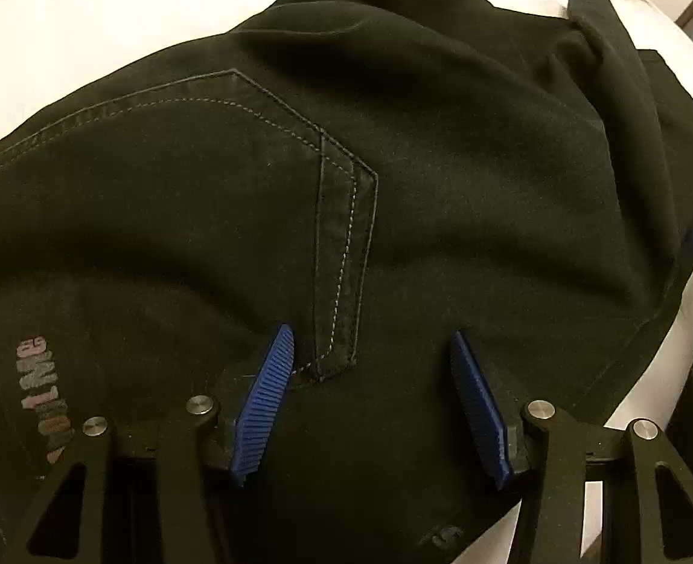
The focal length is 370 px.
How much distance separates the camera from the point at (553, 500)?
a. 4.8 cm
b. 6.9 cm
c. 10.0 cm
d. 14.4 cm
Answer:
a.
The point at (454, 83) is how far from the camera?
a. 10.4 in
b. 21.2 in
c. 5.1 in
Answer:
c.
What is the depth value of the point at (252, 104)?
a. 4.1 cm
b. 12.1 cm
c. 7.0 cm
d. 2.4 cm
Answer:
b.
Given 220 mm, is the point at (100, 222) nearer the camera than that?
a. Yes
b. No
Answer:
a.
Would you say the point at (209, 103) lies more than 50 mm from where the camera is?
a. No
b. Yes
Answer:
b.
